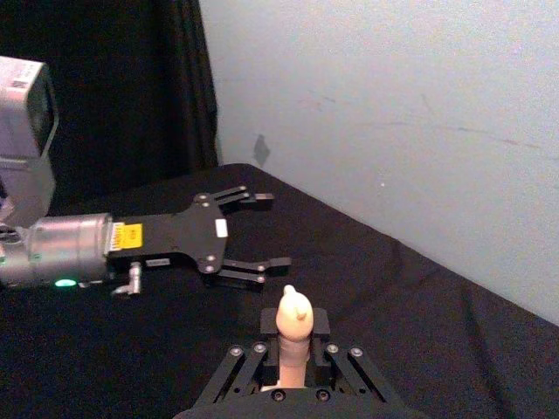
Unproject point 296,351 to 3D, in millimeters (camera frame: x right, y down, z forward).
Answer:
(8, 61, 147)

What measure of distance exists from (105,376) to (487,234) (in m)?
0.43

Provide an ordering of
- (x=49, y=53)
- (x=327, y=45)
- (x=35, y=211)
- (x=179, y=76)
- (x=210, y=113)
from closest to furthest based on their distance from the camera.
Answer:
1. (x=35, y=211)
2. (x=327, y=45)
3. (x=49, y=53)
4. (x=179, y=76)
5. (x=210, y=113)

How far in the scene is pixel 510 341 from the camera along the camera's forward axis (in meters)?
0.34

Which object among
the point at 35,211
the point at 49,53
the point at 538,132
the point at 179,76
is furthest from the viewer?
the point at 179,76

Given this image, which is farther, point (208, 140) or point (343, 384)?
point (208, 140)

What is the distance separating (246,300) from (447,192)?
279 millimetres

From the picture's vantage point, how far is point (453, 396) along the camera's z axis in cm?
29.1

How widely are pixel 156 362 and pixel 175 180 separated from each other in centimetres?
49.0

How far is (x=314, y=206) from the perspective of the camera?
0.61 m

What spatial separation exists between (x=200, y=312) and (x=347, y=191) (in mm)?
310

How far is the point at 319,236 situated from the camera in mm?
525

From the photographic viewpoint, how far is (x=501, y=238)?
0.38 m

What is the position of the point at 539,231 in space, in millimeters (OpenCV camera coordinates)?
(268, 23, 349)

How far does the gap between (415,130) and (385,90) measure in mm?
68

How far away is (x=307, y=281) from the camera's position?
0.43m

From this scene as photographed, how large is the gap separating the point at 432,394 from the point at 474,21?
1.171 ft

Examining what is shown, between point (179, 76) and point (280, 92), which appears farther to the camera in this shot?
point (179, 76)

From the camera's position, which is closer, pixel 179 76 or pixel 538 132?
pixel 538 132

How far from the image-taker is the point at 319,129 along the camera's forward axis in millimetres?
584

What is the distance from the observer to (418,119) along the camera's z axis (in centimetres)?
42.4

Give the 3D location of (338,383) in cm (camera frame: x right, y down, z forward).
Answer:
(2.2, 6.3, 12.5)

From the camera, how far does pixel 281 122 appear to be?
667 mm
